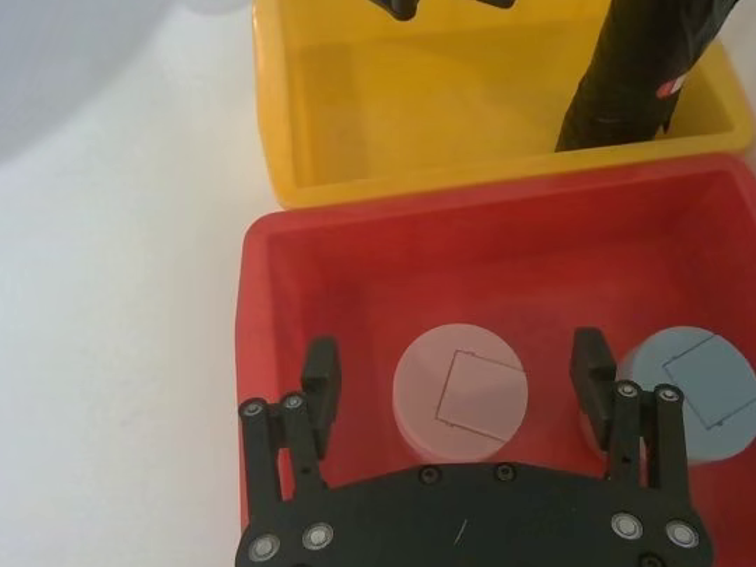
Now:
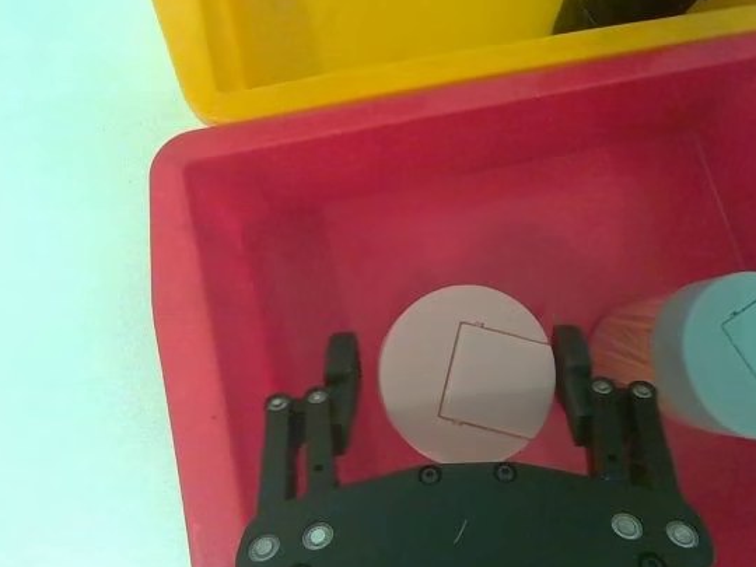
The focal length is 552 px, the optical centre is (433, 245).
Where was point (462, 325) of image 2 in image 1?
[459, 353]
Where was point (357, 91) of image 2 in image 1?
[395, 190]
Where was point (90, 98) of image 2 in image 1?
[198, 196]
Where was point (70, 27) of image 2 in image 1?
[191, 147]
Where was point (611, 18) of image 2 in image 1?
[591, 145]
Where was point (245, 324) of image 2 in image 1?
[297, 365]
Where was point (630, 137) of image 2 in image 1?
[615, 237]
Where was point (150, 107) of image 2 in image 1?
[241, 204]
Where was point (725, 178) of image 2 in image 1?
[696, 271]
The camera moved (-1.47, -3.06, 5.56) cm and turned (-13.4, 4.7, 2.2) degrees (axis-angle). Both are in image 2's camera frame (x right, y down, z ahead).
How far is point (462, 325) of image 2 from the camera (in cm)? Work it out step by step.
In image 1: (459, 353)
Lens distortion: small
With the camera's turn undone = (459, 353) rotated by (13.4, -4.7, -2.2) degrees = (415, 222)
Shift in y = 222 - 325 = -103 px
Pixels from centre = 222 - 245 = -23 px
Depth = (focal length · move down - pixels from centre · move ahead) / shift = (552 · (-3.06) - (-23) · 5.56) / (-103) = (-1689.12 - (-127.88)) / (-103) = -1561.24 / (-103) = 15.2 cm
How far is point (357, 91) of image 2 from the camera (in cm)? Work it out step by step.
In image 1: (395, 190)
Lens distortion: small
With the camera's turn undone = (395, 190) rotated by (13.4, -4.7, -2.2) degrees = (341, 55)
Shift in y = 55 - 91 = -36 px
Pixels from centre = 55 - 245 = -190 px
Depth = (focal length · move down - pixels from centre · move ahead) / shift = (552 · (-3.06) - (-190) · 5.56) / (-36) = (-1689.12 - (-1056.4)) / (-36) = -632.72 / (-36) = 17.6 cm
